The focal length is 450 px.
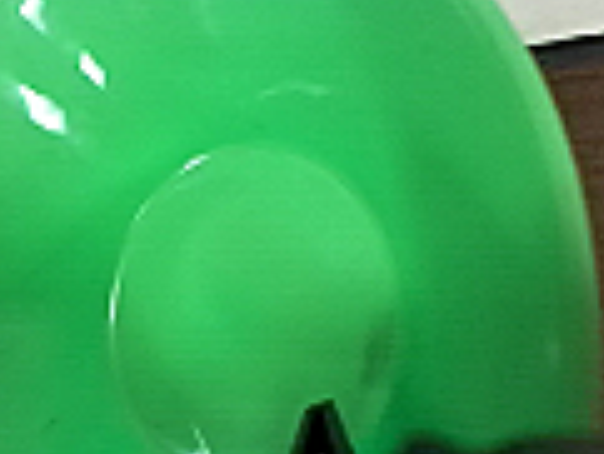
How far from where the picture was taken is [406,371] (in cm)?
14.3

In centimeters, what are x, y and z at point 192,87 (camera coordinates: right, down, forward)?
(-4.3, -5.4, 17.5)

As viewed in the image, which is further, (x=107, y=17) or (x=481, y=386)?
(x=107, y=17)

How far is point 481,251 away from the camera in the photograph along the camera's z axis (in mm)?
111

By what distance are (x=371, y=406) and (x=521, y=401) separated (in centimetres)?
6.7

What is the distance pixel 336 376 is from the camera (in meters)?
0.158

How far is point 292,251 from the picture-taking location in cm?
17.8

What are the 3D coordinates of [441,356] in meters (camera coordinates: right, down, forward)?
(0.039, 0.036, 0.126)

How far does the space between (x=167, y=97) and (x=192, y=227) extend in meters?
0.055

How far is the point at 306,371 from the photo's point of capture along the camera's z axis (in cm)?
16.5

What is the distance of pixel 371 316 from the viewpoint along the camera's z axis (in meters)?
0.156

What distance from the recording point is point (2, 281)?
0.620ft

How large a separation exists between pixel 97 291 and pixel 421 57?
0.545 feet

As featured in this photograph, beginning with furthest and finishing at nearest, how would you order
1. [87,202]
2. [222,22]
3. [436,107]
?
[87,202] → [222,22] → [436,107]

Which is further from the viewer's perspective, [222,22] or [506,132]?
[222,22]

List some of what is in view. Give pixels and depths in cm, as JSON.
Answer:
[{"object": "green bowl", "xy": [242, 256], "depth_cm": 18.9}]

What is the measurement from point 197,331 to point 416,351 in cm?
9.6

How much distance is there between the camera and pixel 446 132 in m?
0.116
